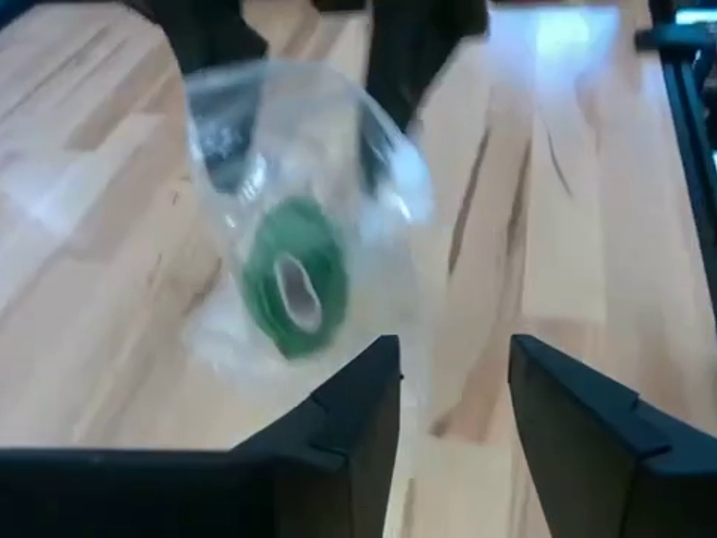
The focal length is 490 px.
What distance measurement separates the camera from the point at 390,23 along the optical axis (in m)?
0.16

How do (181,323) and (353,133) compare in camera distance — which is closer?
(353,133)

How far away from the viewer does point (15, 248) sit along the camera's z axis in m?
0.36

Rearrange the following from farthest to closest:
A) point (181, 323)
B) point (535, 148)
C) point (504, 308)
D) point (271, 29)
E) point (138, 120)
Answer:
point (271, 29) → point (138, 120) → point (535, 148) → point (181, 323) → point (504, 308)

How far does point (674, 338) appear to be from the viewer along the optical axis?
0.23m

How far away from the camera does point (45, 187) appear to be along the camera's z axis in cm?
40.4

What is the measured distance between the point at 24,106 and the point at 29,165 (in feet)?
0.35

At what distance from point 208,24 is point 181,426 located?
0.19 metres

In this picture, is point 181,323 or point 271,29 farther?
point 271,29

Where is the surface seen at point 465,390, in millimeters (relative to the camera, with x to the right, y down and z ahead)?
(57, 64, 250)

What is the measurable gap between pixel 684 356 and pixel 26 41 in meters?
0.73

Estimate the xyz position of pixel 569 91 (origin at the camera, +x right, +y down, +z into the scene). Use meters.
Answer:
(0.169, -0.141, 0.373)

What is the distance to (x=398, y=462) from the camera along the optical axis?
23.3cm

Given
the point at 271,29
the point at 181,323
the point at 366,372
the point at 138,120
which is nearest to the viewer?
the point at 366,372

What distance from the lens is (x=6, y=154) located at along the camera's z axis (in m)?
0.44

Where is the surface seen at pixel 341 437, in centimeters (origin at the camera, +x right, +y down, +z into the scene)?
(-0.2, 2.2, 6.2)

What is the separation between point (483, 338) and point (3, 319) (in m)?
0.30

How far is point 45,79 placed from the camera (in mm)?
523

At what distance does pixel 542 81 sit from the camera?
387 millimetres

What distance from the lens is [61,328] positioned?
12.20 inches

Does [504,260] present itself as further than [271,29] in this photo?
No

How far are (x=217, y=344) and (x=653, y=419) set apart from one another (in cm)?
25.3

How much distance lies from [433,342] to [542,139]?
18.3cm
